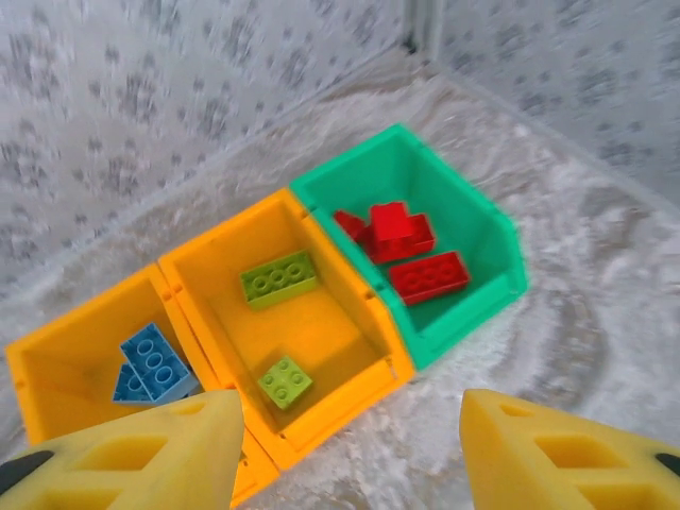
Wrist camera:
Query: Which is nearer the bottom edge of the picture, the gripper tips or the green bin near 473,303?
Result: The gripper tips are closer to the bottom edge than the green bin near 473,303.
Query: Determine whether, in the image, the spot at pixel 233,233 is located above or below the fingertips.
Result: The spot at pixel 233,233 appears above the fingertips in the image.
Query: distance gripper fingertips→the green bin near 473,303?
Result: Distance from the fingertips to the green bin near 473,303: 10.0 inches.
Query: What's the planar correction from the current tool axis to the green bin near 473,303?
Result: Move 3.8 inches to the right and 4.1 inches down.
